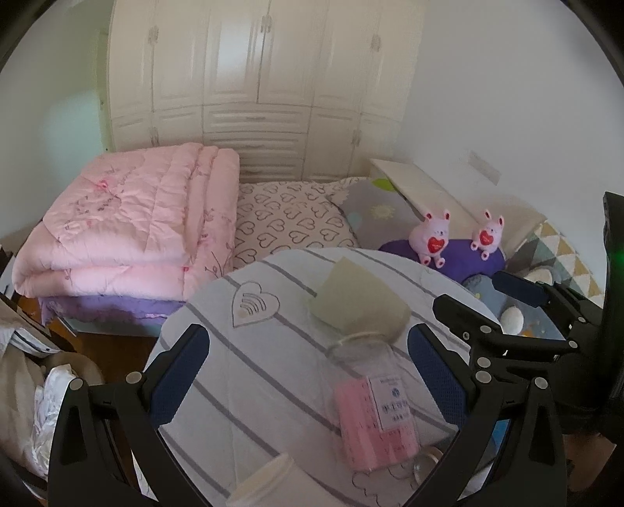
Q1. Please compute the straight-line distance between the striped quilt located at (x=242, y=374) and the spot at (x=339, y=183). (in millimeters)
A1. 1430

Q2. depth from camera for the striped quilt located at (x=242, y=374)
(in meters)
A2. 0.223

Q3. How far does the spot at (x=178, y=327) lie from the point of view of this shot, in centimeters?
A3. 25.1

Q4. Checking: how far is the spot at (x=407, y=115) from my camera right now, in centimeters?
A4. 157.3

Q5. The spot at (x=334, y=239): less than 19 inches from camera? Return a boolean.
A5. false

